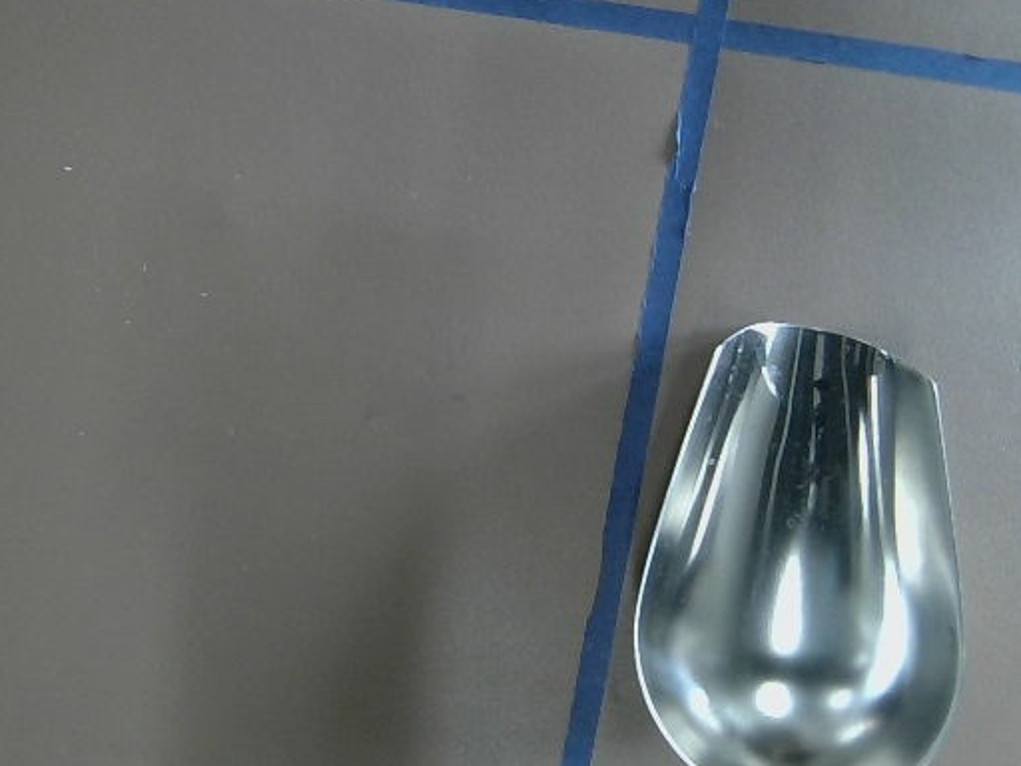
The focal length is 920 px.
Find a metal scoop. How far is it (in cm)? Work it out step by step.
Location: (800, 615)
Edges: (643, 578), (958, 578)
Apparent size = 958 - 643 = 315 px
True size: about 9.7 cm
Distance = focal length * true size / apparent size = 920 * 9.7 / 315 = 28.3 cm
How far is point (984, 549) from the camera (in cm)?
30.9
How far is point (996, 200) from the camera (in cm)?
30.6
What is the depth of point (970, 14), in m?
0.30
